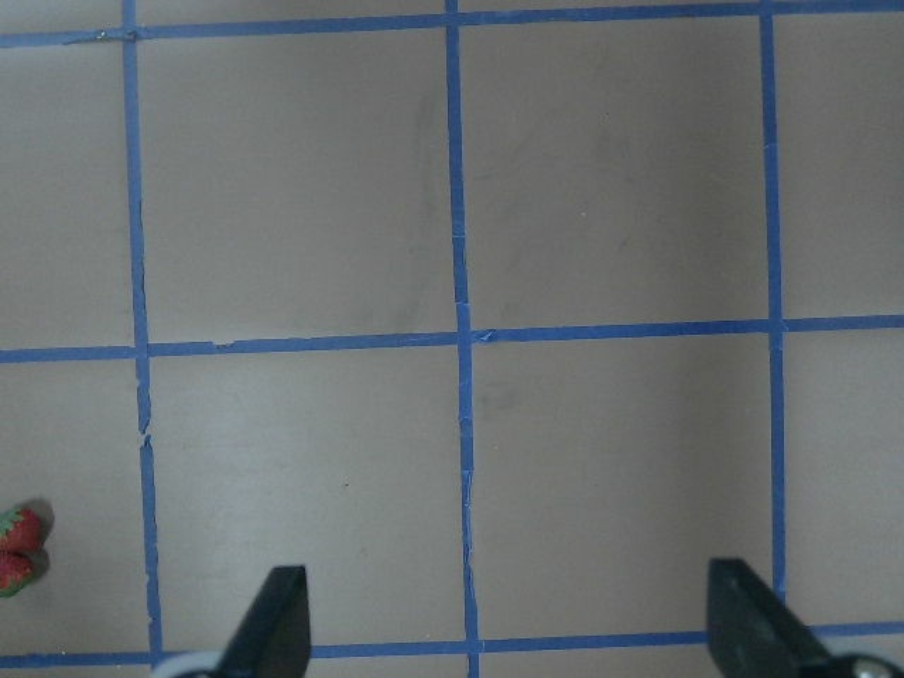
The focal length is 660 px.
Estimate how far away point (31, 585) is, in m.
0.495
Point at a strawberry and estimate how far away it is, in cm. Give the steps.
Pixel: (17, 571)
Opposite edges: (16, 554), (16, 591)
Span in the image = 591 - 554 = 37 px
True span: about 2.6 cm
Distance = focal length * true span / span in the image = 660 * 2.6 / 37 = 46.4 cm
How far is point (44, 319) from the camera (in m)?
0.492
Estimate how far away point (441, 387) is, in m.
0.494
